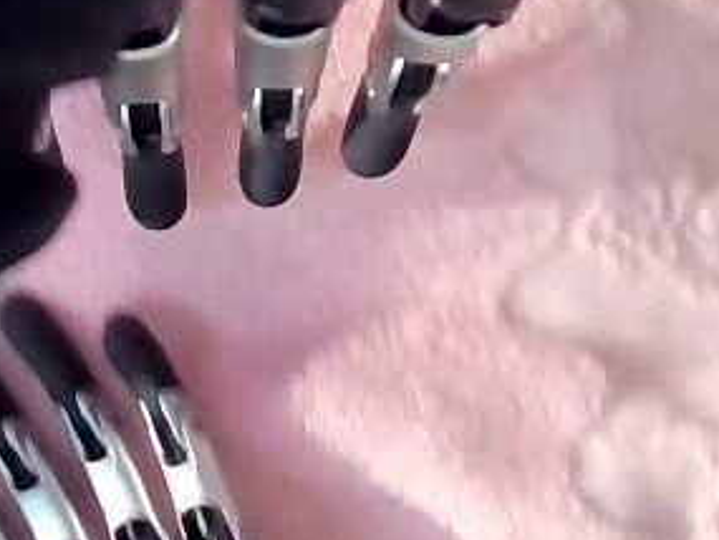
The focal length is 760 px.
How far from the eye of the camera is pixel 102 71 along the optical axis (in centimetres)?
6.8

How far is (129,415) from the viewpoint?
0.23 m

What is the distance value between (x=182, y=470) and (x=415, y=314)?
93 mm

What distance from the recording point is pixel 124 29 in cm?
6.9

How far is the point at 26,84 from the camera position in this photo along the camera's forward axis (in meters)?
0.06

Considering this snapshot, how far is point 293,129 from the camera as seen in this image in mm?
181

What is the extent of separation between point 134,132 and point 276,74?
35mm

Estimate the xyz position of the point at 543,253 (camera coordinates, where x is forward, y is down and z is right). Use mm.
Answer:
(264, -4, 56)

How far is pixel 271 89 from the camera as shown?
157 mm

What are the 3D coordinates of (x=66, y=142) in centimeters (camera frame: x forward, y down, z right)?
(22.3, -3.9, -8.7)

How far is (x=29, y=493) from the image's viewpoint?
21.5 centimetres

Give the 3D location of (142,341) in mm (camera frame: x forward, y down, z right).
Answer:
(222, 21, -65)

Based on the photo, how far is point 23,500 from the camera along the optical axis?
0.707ft

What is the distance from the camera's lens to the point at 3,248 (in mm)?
59
